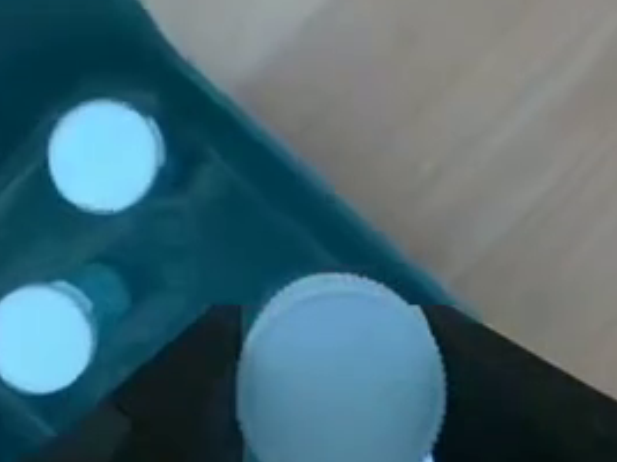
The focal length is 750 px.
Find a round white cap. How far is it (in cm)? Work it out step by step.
Location: (105, 148)
Edges: (78, 207), (128, 105)
Apparent size = √((128 − 78)² + (207 − 105)²) = 114 px
True size ≈ 2.7 cm
Distance from the camera = focal length × true size / apparent size = 750 × 2.7 / 114 = 17.8 cm
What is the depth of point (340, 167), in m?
0.240
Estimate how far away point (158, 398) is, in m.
0.075
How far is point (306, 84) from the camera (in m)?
0.238
